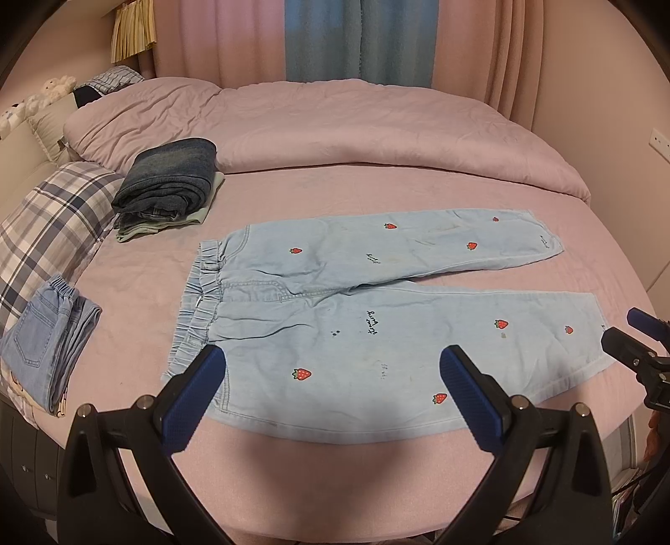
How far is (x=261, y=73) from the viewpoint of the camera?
3.110ft

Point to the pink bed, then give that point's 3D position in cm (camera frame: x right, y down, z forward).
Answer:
(335, 188), at (0.0, -17.9, 50.9)

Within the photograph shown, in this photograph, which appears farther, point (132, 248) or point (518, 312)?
point (132, 248)

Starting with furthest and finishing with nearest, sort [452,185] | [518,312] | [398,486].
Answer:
[452,185]
[518,312]
[398,486]

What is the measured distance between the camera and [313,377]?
0.852 ft

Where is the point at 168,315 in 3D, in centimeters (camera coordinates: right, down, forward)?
(-23.4, 5.5, 30.7)

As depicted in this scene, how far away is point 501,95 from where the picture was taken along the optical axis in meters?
1.006

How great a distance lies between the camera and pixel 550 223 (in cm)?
45.8

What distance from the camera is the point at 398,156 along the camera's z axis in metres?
0.550

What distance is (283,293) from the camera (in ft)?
1.103

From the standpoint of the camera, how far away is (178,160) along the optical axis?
0.422 m

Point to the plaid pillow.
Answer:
[50, 221]

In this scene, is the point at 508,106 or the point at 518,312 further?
the point at 508,106

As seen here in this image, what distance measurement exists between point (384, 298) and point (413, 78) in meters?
1.266

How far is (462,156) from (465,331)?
0.471m

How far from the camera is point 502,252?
39.0cm

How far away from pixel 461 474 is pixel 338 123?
28.40 inches

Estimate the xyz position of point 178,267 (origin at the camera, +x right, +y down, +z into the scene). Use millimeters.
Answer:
(-256, -16, 368)

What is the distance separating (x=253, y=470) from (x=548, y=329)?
42.1 cm
